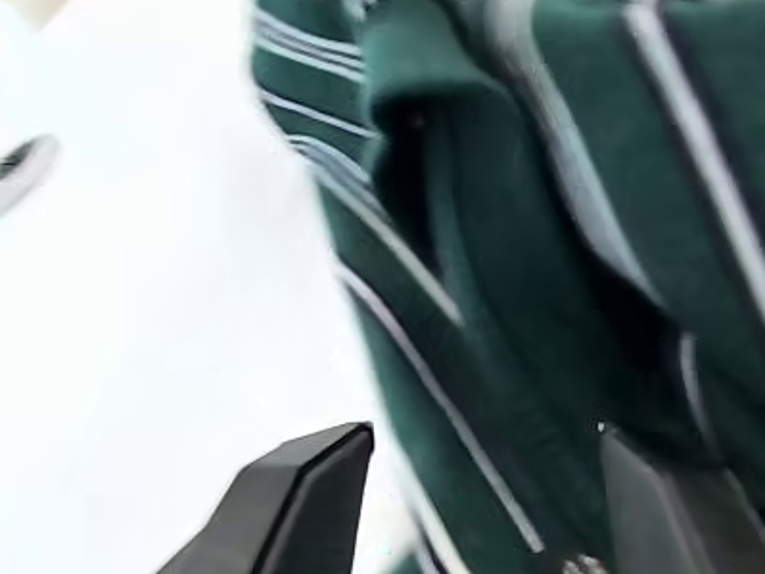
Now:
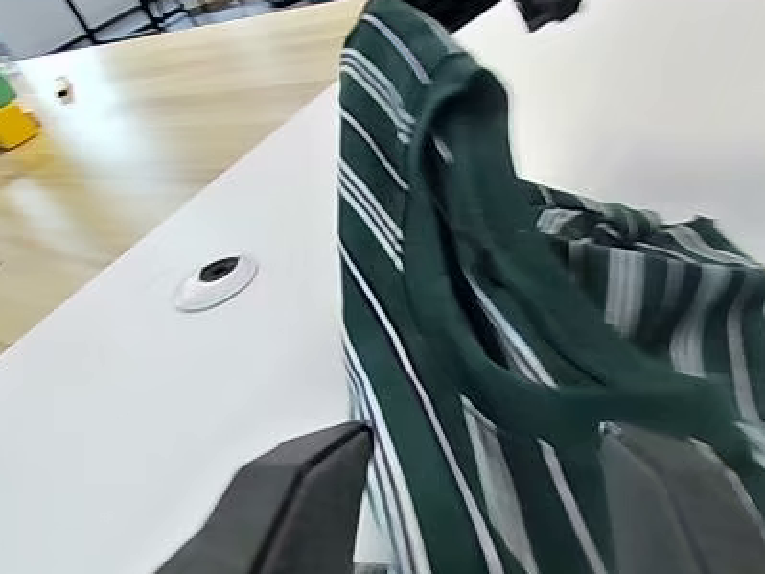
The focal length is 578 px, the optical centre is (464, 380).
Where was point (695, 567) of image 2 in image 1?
on the gripper
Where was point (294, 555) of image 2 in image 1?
on the gripper
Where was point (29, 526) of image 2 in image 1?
out of view
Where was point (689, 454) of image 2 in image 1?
on the gripper
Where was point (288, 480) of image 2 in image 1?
on the gripper
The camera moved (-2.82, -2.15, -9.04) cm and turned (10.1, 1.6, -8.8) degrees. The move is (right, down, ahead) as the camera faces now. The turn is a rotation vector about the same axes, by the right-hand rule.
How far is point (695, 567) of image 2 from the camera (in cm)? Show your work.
Same point in image 1: it moves with the camera, so can't triangulate
Depth by eye ≈ 6.2 cm
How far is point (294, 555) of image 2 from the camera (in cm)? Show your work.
Same point in image 1: it moves with the camera, so can't triangulate
Depth by eye ≈ 6.9 cm
